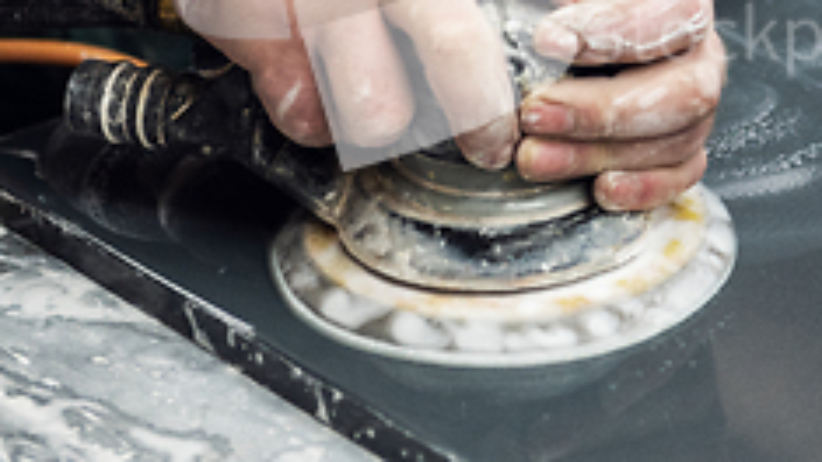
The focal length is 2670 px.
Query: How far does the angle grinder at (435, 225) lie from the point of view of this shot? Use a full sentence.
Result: The distance between the lens and the angle grinder at (435, 225) is 93.6 cm.
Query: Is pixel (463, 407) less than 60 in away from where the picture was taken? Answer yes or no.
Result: Yes
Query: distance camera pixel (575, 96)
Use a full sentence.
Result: The z-distance from the camera to pixel (575, 96) is 92.0 cm.
